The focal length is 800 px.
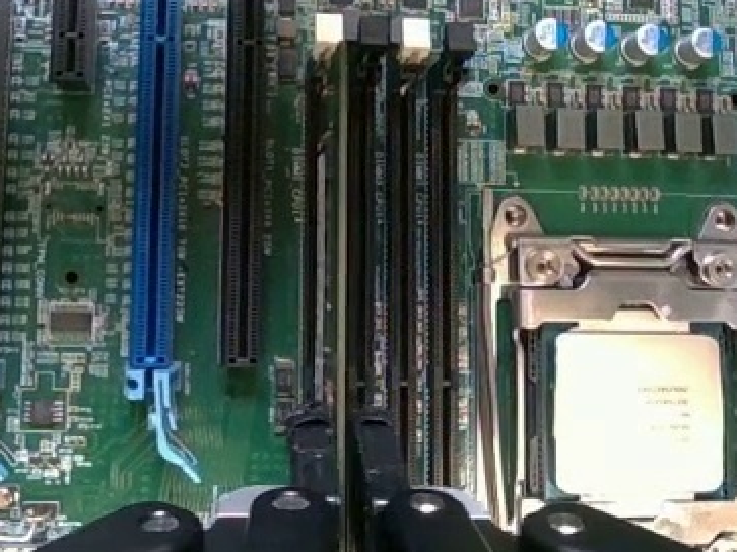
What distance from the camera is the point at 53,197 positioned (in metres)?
0.182

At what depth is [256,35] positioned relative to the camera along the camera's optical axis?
0.185m

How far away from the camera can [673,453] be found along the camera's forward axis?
20.3 cm

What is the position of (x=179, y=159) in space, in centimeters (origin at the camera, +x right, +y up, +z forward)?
(-4.5, 2.8, 18.7)

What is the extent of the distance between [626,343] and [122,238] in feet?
0.406

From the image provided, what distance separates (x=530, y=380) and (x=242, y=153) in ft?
0.287

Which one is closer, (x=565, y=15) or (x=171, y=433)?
(x=171, y=433)

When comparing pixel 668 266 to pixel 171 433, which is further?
pixel 668 266

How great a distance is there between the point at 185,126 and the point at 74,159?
0.028 m

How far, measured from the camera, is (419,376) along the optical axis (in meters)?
0.196

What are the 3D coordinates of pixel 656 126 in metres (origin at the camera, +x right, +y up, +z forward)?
(0.072, 0.038, 0.207)

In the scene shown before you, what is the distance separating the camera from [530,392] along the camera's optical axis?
0.650ft

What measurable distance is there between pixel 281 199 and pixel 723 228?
0.115 metres

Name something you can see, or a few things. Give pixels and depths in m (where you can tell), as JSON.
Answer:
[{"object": "processor socket", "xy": [642, 412], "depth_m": 0.202}, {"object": "ram", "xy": [342, 230]}]

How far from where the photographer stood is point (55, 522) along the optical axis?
0.592ft

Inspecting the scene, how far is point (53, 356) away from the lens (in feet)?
0.594

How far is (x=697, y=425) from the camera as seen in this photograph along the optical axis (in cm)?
20.5

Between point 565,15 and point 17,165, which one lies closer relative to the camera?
point 17,165
